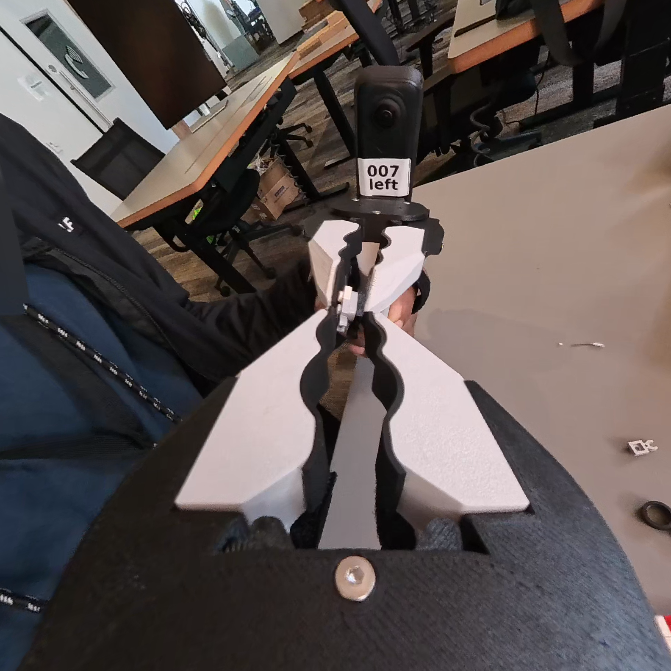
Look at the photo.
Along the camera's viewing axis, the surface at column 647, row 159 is one foot out.
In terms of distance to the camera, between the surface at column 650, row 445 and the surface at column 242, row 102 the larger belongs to the surface at column 242, row 102.
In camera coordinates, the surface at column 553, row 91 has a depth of six feet.
